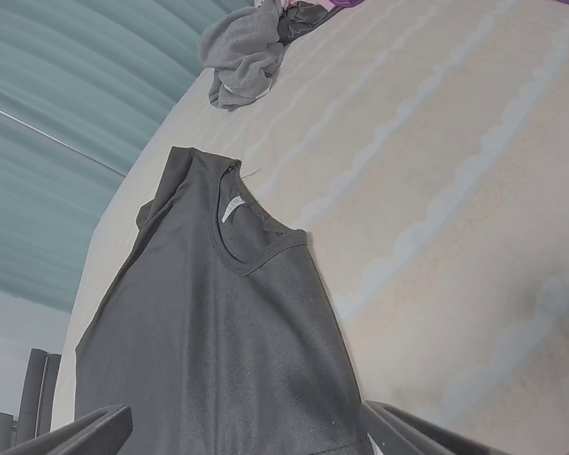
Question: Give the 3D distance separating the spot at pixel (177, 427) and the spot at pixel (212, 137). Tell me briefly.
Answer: Best guess: 45.2cm.

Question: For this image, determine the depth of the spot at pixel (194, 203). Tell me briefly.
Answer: Roughly 33.7cm from the viewpoint.

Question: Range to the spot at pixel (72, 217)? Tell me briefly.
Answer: 151.5cm.

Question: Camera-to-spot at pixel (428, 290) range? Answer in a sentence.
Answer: The camera is 12.2cm from the spot at pixel (428, 290).

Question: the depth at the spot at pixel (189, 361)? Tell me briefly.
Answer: 18.9cm.

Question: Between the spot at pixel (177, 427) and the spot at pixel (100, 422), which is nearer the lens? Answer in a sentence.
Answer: The spot at pixel (100, 422) is closest.

